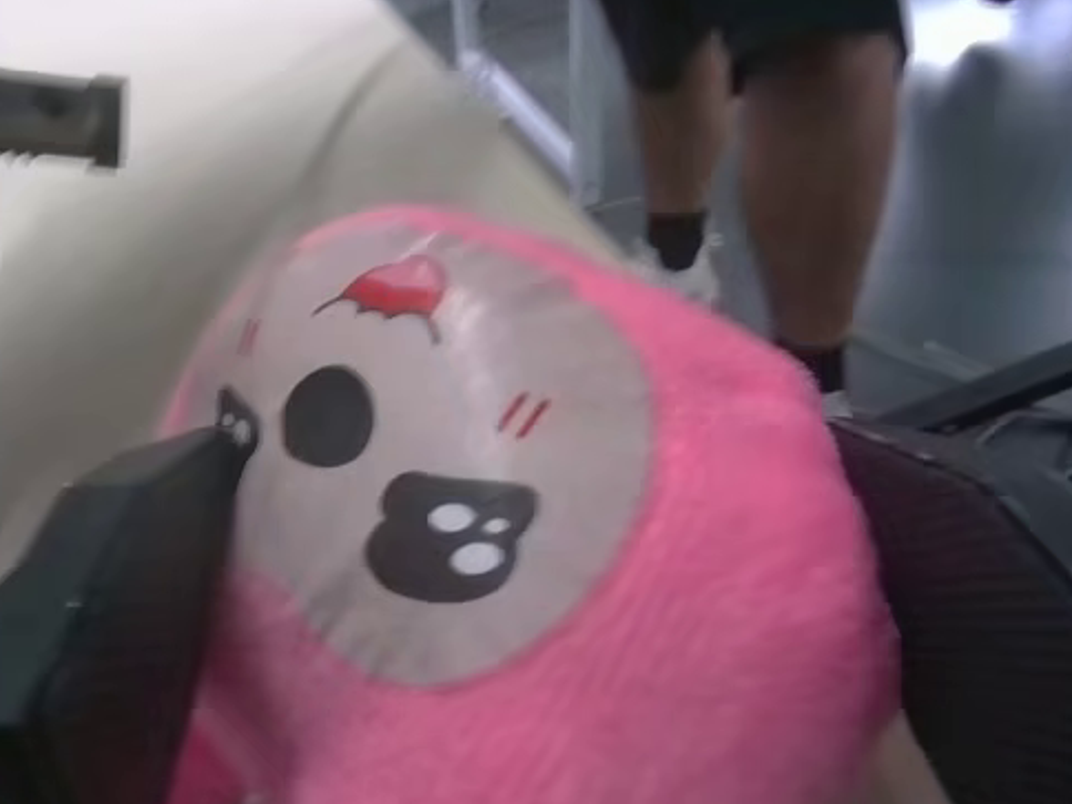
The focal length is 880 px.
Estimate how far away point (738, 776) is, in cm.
7.1
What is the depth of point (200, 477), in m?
0.086
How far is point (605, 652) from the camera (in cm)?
6.8
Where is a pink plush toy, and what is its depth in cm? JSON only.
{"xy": [563, 588], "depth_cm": 7.1}
